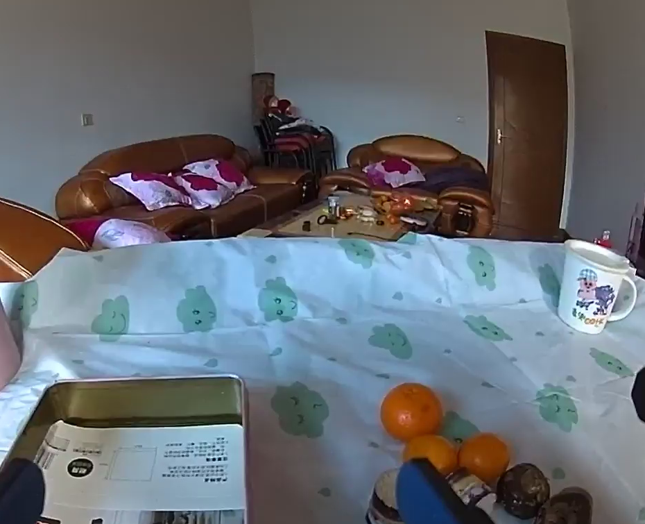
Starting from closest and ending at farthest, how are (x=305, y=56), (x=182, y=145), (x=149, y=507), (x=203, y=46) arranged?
(x=149, y=507)
(x=182, y=145)
(x=203, y=46)
(x=305, y=56)

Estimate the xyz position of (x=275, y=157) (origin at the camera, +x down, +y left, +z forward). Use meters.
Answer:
(-1.085, 0.442, 4.283)

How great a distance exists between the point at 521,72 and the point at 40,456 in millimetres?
4819

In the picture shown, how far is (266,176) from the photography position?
370.5cm

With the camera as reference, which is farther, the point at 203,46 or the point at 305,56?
the point at 305,56

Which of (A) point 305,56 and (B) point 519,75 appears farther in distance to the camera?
(A) point 305,56

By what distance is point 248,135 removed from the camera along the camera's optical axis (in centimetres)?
449.5

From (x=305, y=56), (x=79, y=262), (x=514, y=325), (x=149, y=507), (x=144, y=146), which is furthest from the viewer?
(x=305, y=56)

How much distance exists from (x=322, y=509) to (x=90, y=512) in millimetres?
146

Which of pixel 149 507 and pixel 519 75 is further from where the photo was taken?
pixel 519 75

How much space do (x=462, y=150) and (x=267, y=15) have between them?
2.605 m

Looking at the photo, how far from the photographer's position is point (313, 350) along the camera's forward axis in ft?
1.294

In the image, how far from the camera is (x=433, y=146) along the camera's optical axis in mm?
4011

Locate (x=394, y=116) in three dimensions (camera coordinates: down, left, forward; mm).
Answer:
(-1557, -819, 4331)

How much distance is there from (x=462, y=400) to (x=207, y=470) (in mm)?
220

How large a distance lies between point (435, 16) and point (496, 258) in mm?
4368

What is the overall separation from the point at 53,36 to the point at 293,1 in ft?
9.499

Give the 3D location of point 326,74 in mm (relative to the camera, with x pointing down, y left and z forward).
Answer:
(-2076, -140, 4402)

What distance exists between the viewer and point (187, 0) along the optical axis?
3384 mm

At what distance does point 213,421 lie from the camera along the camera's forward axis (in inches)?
11.50

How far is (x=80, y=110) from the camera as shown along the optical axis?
8.157 feet

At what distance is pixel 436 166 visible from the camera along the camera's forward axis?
3896mm

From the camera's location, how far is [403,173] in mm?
3656
